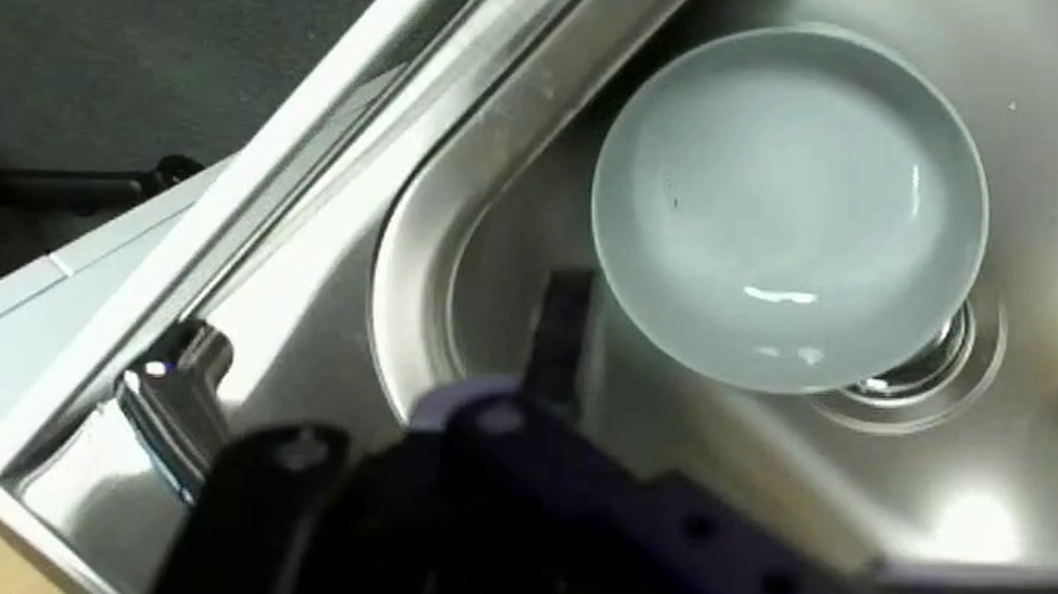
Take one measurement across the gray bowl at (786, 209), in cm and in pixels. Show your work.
Real size ≈ 18.1 cm
Opposite edges: (591, 210), (987, 210)
Size in pixels = 987 − 591 = 396 px
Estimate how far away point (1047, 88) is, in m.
0.55
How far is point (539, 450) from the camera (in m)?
0.11
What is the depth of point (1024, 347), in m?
0.59
